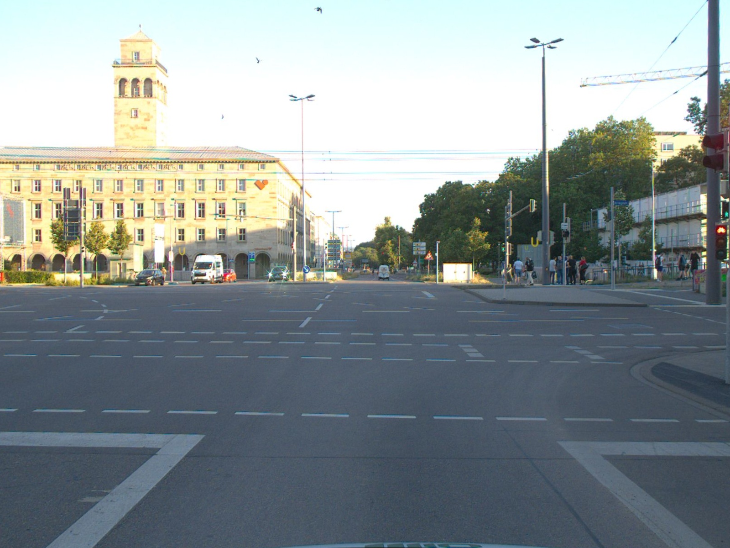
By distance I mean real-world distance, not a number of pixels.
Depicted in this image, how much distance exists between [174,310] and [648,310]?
1463 cm

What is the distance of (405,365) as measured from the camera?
11.6 meters

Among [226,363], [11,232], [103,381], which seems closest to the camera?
[103,381]

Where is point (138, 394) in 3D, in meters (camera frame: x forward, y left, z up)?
(8.88, 2.70, -1.37)

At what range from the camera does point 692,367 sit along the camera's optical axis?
1144cm

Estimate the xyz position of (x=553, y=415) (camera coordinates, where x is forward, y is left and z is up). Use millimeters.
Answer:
(7875, -2030, -1449)

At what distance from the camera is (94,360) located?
11.8m

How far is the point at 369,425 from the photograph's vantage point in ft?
24.0

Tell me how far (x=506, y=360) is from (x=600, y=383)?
7.90 ft

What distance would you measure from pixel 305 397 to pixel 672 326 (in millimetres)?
11562

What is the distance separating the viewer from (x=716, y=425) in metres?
7.40

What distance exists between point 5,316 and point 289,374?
15005mm

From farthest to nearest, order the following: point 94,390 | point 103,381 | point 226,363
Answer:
point 226,363, point 103,381, point 94,390

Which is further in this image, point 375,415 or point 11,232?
point 11,232

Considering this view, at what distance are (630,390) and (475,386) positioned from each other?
200 centimetres

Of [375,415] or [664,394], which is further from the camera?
[664,394]

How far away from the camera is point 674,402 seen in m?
8.65

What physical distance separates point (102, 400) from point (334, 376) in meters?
3.24

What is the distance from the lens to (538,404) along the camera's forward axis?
8479 millimetres

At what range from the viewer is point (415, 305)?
1005 inches

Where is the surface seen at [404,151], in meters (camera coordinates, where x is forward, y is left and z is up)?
(36.01, -1.93, 5.70)

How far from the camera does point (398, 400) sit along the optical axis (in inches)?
340

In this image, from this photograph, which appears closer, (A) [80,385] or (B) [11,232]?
(A) [80,385]
